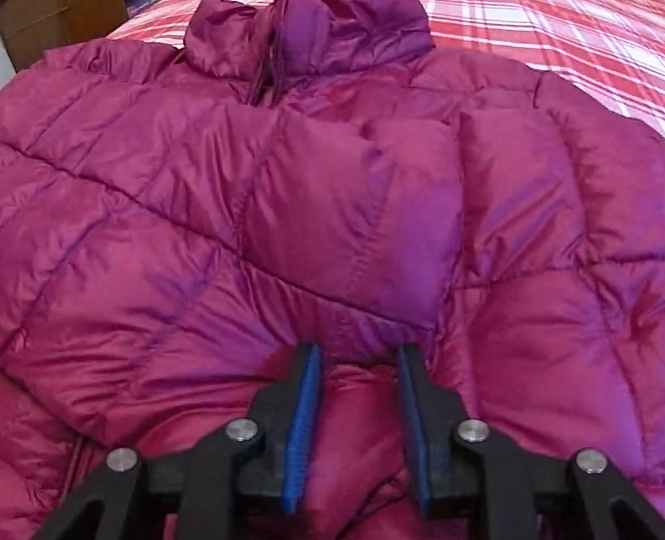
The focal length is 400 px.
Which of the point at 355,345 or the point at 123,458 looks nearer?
the point at 123,458

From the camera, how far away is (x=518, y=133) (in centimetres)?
15.1

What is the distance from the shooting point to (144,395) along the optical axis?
10.1 centimetres

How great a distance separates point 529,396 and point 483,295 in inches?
1.44

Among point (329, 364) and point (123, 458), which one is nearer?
point (123, 458)

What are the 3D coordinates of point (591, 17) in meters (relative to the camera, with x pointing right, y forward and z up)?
(0.317, 0.340, 0.312)

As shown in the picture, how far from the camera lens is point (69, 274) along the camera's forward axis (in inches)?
4.40

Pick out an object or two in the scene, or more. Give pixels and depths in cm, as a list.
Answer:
- jacket (303, 217): 12.2 cm

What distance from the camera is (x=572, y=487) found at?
5.9 centimetres

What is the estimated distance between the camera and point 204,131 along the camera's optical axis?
145 mm

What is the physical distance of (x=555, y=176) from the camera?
0.438 feet

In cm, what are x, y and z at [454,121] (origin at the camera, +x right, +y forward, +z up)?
(5.4, 16.4, 6.7)

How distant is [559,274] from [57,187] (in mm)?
193

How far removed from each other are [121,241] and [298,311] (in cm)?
6.4

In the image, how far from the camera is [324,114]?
0.632 ft

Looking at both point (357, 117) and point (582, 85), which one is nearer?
point (357, 117)

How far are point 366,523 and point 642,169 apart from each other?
165mm

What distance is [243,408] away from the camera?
0.104m
